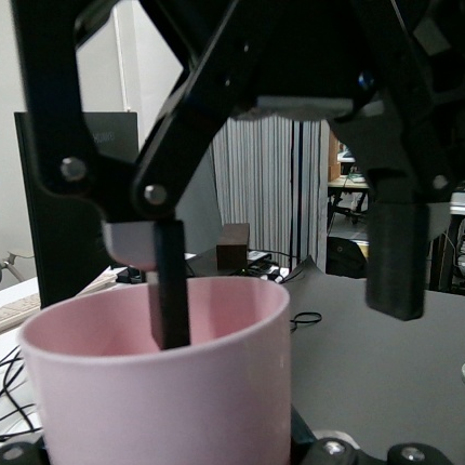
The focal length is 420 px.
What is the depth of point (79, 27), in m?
0.108
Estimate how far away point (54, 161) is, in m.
0.100
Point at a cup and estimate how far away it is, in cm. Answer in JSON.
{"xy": [177, 433], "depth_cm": 8.6}
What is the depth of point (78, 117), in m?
0.101
